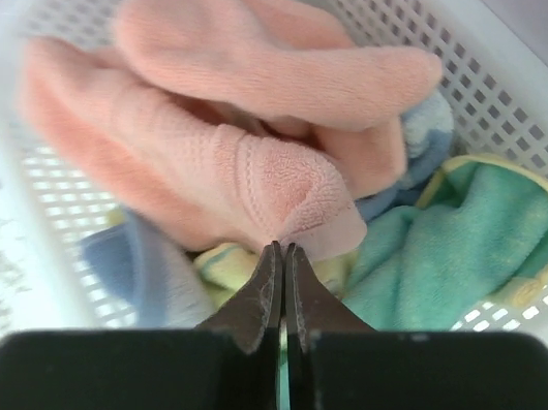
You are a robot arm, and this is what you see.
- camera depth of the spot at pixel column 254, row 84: 166mm
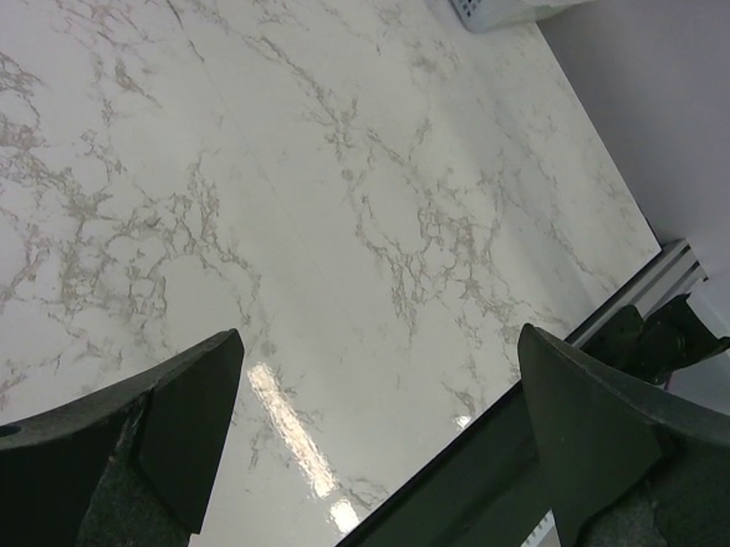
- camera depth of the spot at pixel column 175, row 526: 105mm
